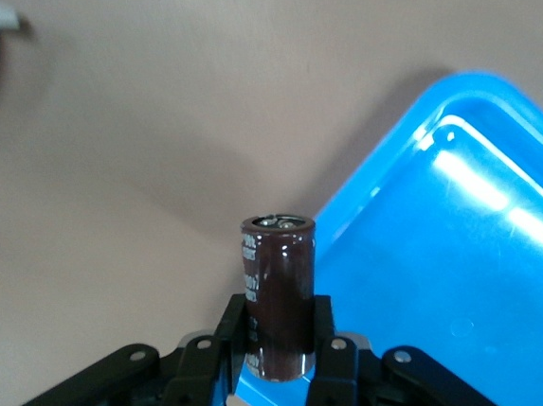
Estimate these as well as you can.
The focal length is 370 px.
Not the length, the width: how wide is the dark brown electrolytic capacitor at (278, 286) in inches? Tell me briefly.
1.1 inches or so.
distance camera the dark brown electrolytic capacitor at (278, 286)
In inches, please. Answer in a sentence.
It's about 5.5 inches away.
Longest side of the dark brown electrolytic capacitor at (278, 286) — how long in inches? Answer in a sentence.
I'd say 2.7 inches.
